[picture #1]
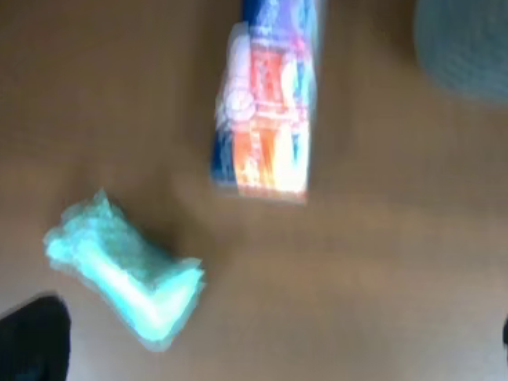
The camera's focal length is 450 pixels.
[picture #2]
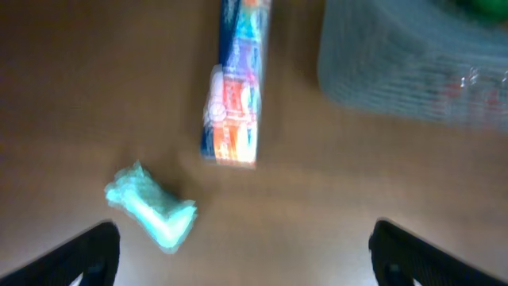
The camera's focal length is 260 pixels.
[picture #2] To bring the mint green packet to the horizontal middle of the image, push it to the right.
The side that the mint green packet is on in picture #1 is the left.
